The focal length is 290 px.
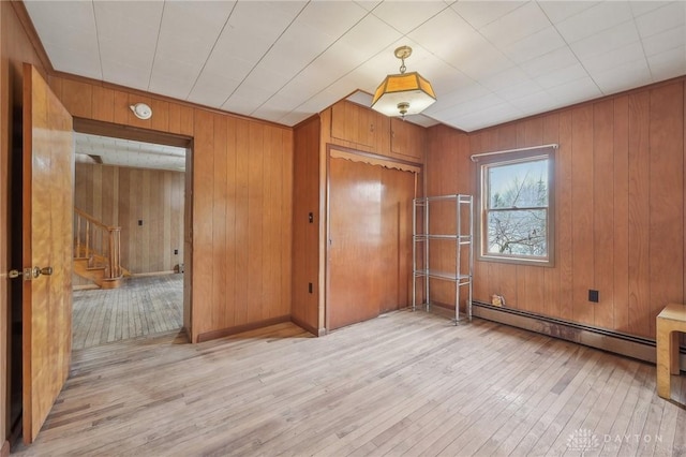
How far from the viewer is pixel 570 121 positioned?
119 inches

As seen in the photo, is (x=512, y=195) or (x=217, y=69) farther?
(x=512, y=195)

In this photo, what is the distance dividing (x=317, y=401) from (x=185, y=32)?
8.50ft

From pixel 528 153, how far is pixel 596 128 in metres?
0.61

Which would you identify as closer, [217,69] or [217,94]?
[217,69]

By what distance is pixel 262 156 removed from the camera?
11.0ft

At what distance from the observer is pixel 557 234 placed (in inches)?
123

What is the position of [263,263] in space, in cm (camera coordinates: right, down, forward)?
(-95, 41, 342)

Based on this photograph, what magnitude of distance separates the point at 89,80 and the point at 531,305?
4.87 m

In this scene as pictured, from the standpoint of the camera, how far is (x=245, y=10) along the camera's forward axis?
5.40ft

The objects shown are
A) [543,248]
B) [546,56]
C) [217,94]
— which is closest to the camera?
[546,56]

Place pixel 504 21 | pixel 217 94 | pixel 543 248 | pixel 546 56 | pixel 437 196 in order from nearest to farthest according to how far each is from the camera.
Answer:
1. pixel 504 21
2. pixel 546 56
3. pixel 217 94
4. pixel 543 248
5. pixel 437 196

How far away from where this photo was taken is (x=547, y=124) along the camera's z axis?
3199 millimetres

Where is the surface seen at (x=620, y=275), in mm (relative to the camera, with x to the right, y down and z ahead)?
(2633, 443, 2742)

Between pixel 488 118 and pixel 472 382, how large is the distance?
283 centimetres

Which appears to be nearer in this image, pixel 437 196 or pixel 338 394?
pixel 338 394

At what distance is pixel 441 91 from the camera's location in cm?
274

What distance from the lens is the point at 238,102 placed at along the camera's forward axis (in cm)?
288

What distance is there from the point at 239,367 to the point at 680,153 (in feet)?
13.6

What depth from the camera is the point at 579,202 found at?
9.78 feet

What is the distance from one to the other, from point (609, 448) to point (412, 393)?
1.09 m

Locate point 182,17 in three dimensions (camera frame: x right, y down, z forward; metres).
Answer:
(-0.95, -1.25, 1.71)

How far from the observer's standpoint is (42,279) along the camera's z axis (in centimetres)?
168
